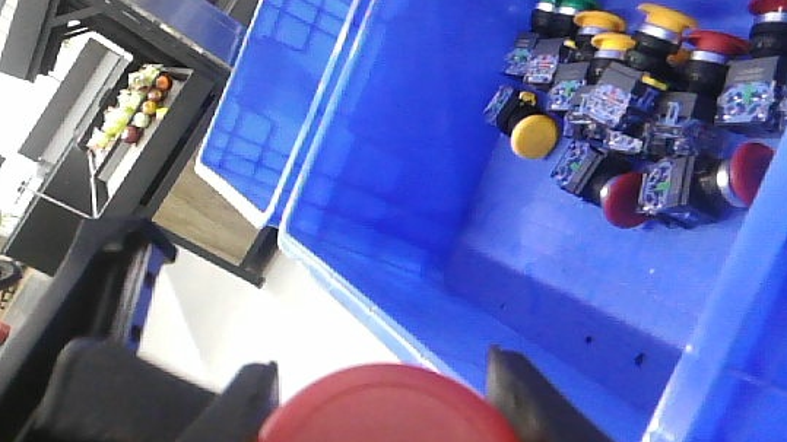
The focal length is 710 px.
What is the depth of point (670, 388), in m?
0.227
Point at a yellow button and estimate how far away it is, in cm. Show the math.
Pixel: (535, 137)
Endpoints: (535, 114), (535, 158)
Apparent size = 158 - 114 = 44 px
Real size ≈ 3.5 cm
Depth = focal length · real size / apparent size = 710 · 3.5 / 44 = 56.5 cm
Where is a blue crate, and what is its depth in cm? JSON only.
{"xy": [447, 239], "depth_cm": 65.3}
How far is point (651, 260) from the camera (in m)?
0.456
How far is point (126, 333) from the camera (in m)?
0.187
